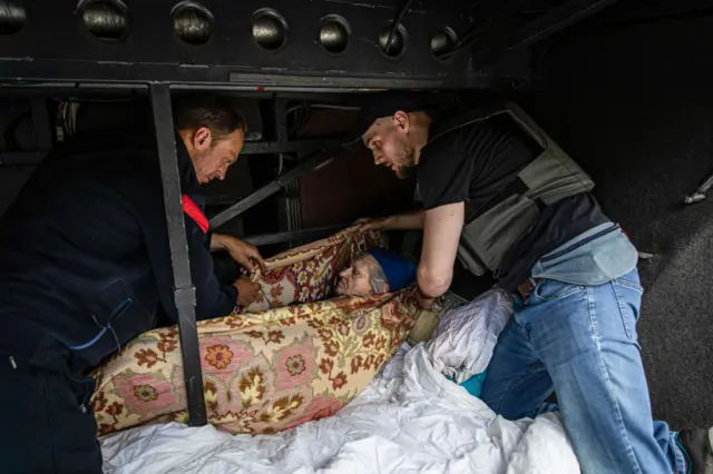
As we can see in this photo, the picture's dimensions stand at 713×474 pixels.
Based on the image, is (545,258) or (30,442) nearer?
(30,442)

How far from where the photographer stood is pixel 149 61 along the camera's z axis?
3.69ft

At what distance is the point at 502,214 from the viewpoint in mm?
1694

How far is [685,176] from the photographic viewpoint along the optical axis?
66.9 inches

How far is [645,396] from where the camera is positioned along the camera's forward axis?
4.82ft

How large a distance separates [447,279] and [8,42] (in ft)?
4.58

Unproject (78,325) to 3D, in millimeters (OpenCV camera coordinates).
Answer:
(-743, 237, 1283)

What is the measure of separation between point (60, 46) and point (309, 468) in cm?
127

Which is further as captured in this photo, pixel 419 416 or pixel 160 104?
pixel 419 416

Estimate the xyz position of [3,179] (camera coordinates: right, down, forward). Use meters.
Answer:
(-1.48, -0.24, 2.02)

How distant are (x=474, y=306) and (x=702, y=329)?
0.81 meters

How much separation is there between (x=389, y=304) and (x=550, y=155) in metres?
0.88

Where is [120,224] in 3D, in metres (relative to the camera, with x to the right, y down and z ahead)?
(-0.64, -0.04, 1.31)

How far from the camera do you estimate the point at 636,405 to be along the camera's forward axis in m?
1.45

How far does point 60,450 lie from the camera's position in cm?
119

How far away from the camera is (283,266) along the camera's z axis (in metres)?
2.33

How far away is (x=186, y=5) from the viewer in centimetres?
114

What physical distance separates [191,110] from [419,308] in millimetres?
1263

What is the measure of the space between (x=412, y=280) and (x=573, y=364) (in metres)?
0.94

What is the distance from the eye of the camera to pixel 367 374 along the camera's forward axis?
1.93m

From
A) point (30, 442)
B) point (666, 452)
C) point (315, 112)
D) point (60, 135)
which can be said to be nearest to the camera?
point (30, 442)

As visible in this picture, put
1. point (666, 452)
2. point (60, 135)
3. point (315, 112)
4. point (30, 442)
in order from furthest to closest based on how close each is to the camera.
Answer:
1. point (315, 112)
2. point (60, 135)
3. point (666, 452)
4. point (30, 442)

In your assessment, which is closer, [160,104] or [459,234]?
[160,104]
